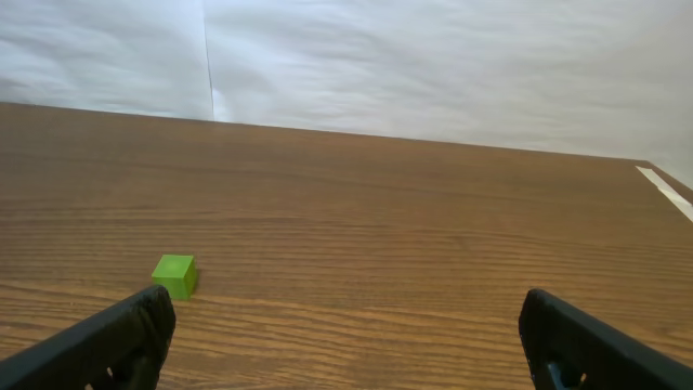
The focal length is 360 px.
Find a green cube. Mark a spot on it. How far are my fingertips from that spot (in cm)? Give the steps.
Where the fingertips would meet: pixel (345, 307), depth ≈ 9.9 cm
Green cube: pixel (174, 274), depth ≈ 29.8 cm
Ahead = object depth - fingertip depth = 29.8 - 9.9 = 19.9 cm
Right of the fingertips ≈ -14.4 cm
Down from the fingertips ≈ 3.3 cm
Distance = √(ahead² + right² + down²) = √(19.9² + (-14.4)² + 3.3²) = 24.8 cm
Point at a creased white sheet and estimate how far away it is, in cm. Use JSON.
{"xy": [109, 55], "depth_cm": 57.3}
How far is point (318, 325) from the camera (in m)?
0.294
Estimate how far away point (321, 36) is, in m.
0.550
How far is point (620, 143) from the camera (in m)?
0.649
